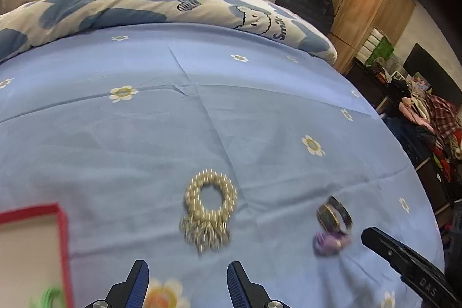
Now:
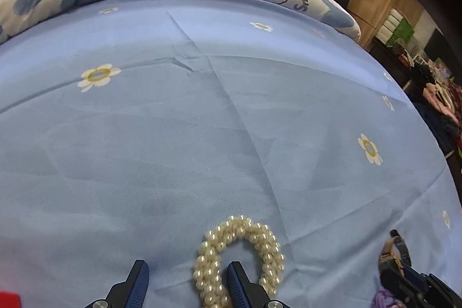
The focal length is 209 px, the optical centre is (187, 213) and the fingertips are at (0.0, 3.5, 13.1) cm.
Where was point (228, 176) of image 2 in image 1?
[203, 153]
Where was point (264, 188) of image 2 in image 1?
[225, 160]
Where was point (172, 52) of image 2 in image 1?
[172, 81]
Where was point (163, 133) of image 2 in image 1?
[167, 130]
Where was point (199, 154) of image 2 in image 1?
[187, 142]
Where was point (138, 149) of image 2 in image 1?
[152, 137]
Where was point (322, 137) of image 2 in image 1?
[270, 136]
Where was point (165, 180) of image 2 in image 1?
[168, 154]
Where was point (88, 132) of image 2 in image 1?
[119, 127]
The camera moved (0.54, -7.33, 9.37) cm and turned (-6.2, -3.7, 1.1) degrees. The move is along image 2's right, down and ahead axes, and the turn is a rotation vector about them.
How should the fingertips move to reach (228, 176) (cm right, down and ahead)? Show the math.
Match in image 1: (203, 153)
Lens distortion: too large to triangulate
Estimated depth ≈ 14.1 cm
Right of the camera = (x - centre x) * depth / focal length = (228 - 187) * 14.1 / 209 = 2.8 cm
Down from the camera = (y - centre y) * depth / focal length = (176 - 213) * 14.1 / 209 = -2.5 cm
From the fingertips = (right, down, depth) - fingertips = (2.8, -2.5, 14.1) - (0.0, 3.5, 13.1) = (2.8, -6.0, 1.0) cm
Would the fingertips close on that exact spot? no
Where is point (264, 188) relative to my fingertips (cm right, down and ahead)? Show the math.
Match in image 1: (225, 160)
Lens distortion: small
With the camera's turn undone = (225, 160) rotated by (6.2, 3.7, -1.1) degrees = (239, 133)
Shift in y = 133 - 188 = -55 px
Pixels from centre = 133 - 213 = -80 px
Depth = (focal length * move down - pixels from centre * move ahead) / shift = (209 * (-7.33) - (-80) * 9.37) / (-55) = (-1531.97 - (-749.6)) / (-55) = -782.37 / (-55) = 14.2 cm
Right of the camera ≈ 5.5 cm
Down from the camera ≈ -1.8 cm
From the fingertips = (right, down, depth) - fingertips = (5.5, -1.8, 14.2) - (0.0, 3.5, 13.1) = (5.5, -5.3, 1.1) cm
Would the fingertips close on that exact spot? no
